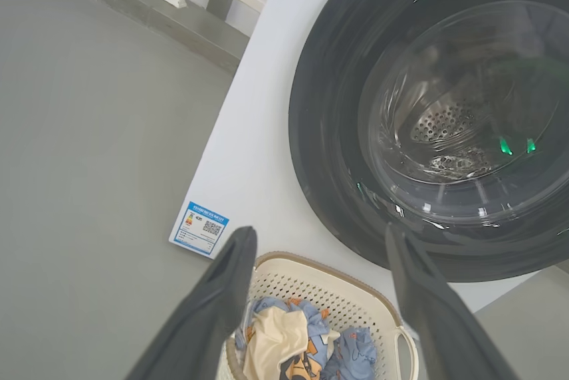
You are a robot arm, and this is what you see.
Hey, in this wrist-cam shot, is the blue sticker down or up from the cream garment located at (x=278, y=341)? up
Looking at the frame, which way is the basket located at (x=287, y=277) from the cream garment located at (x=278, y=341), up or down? up
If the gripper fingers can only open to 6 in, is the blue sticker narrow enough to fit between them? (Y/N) Y
